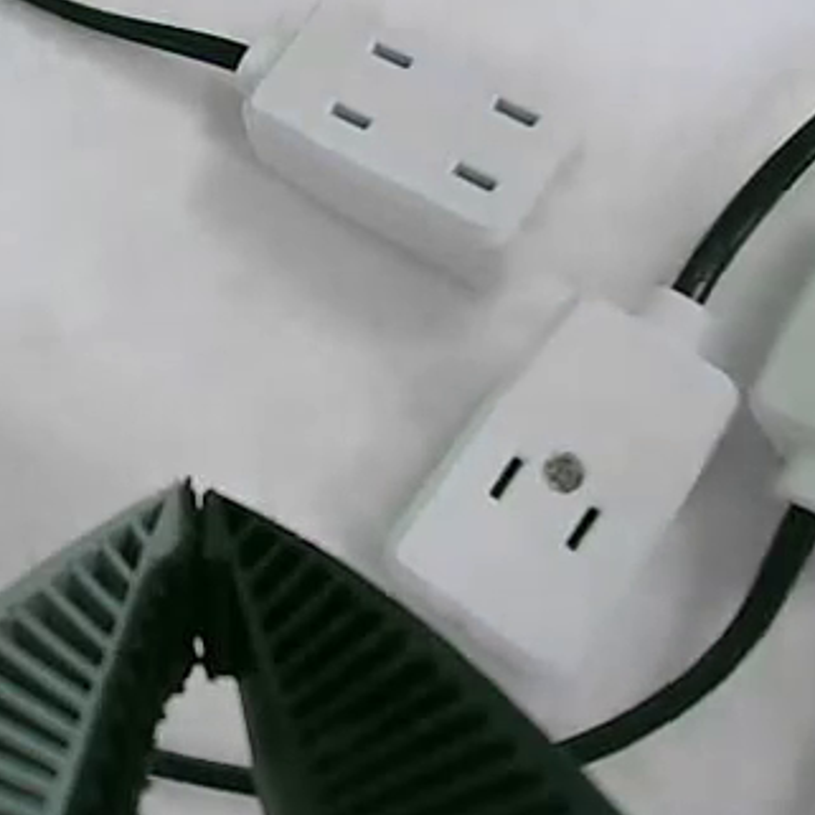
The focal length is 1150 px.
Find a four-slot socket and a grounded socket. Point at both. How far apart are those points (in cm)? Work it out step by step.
Four-slot socket: at (412, 133), depth ~ 15.5 cm
Grounded socket: at (562, 481), depth ~ 14.1 cm
Gap across the image ~ 4.7 cm
Depth gap = 15.5 - 14.1 = 1.4 cm
Total distance = sqrt(gap across the image**2 + depth gap**2) = sqrt(4.7**2 + 1.4**2) = 4.9 cm
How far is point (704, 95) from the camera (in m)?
0.17
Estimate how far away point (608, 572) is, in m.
0.14
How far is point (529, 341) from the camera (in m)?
0.16
